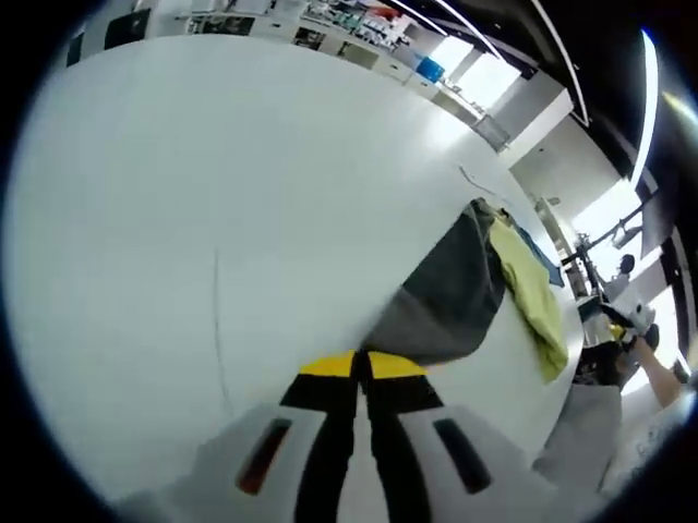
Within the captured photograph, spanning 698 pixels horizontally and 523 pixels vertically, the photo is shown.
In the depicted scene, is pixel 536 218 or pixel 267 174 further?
pixel 536 218

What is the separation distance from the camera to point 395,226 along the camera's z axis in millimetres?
239

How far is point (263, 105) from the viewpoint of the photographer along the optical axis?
9.79 inches

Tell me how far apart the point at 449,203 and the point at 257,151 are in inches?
11.14

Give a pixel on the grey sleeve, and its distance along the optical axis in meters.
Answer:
(441,306), 0.197 meters

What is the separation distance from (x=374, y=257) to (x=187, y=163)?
0.20 m

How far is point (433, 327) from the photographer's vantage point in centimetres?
17.9

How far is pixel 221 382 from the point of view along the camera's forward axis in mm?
100

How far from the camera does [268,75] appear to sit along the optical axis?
31.0cm

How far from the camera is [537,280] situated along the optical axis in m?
0.39

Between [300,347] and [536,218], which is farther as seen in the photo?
[536,218]

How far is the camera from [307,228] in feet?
0.60

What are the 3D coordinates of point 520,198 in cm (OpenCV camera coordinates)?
(65.8, -22.8, 74.3)

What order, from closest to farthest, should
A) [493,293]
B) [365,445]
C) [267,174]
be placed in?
[365,445]
[267,174]
[493,293]

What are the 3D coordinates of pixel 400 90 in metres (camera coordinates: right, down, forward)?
(0.151, -0.588, 0.660)

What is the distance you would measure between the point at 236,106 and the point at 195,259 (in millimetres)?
228

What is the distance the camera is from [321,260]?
0.17 metres

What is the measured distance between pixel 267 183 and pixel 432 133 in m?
0.50
